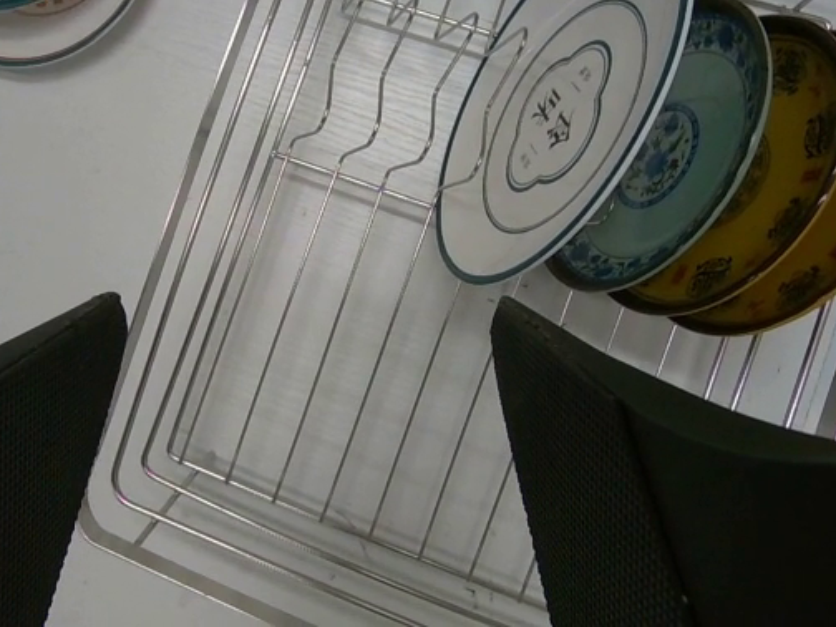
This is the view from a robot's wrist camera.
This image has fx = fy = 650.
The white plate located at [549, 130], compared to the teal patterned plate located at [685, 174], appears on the left side in the image.
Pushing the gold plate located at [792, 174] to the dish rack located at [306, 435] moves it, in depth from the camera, farther
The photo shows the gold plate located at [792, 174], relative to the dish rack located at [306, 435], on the right.
